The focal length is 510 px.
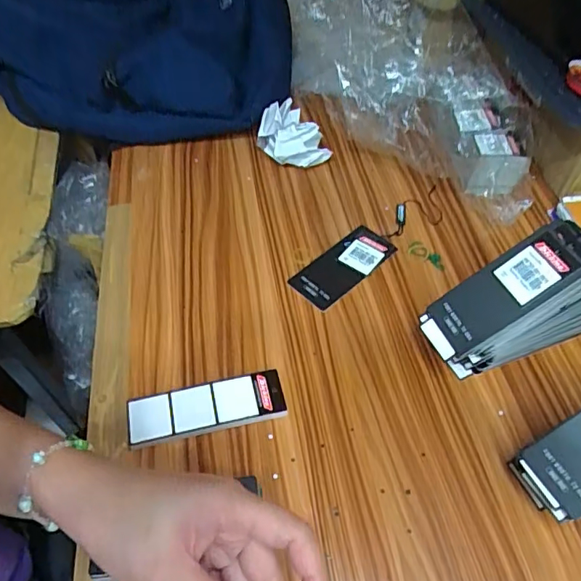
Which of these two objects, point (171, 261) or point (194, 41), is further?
point (194, 41)

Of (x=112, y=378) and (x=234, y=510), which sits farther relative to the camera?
(x=112, y=378)

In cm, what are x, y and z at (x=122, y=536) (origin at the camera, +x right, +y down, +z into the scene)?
(-7.6, 11.1, 23.1)

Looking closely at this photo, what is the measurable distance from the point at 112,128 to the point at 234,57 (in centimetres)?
22.7

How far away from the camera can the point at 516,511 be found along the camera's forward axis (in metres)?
0.362

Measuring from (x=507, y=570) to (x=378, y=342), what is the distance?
19.0cm

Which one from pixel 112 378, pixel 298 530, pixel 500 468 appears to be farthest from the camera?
pixel 112 378

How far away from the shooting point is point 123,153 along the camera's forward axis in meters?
0.608

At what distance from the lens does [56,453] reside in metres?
0.274

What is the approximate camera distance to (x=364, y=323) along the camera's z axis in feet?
1.502

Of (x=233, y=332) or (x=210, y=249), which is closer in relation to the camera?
(x=233, y=332)

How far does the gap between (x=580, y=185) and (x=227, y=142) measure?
0.389 m

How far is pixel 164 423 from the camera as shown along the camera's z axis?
38.9cm

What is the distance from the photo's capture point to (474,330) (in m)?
0.388

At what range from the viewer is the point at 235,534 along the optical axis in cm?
24.0

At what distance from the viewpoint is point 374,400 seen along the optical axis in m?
0.412

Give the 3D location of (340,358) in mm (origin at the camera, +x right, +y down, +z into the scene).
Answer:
(43, 58, 437)

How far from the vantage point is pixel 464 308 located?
0.400m

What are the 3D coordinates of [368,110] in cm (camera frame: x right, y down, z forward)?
(8.1, -18.7, 53.7)

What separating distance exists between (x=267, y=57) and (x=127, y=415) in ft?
1.790

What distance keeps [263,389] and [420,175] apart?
11.38 inches

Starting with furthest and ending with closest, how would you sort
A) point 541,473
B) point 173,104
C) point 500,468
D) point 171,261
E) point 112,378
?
1. point 173,104
2. point 171,261
3. point 112,378
4. point 500,468
5. point 541,473

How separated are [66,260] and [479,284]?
466mm
